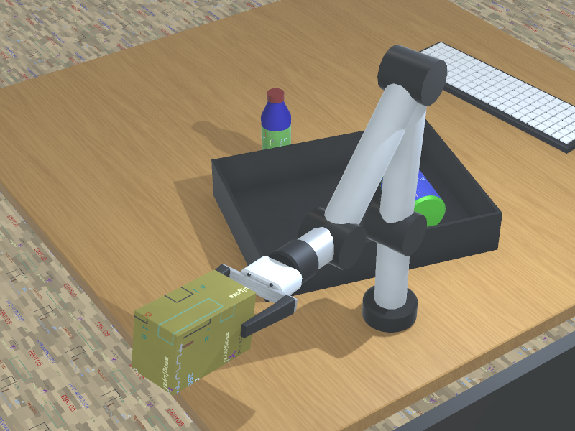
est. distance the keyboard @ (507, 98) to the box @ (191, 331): 3.8 ft
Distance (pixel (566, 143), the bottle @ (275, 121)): 1.8 ft
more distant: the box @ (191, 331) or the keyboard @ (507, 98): the keyboard
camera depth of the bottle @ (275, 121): 6.5 ft
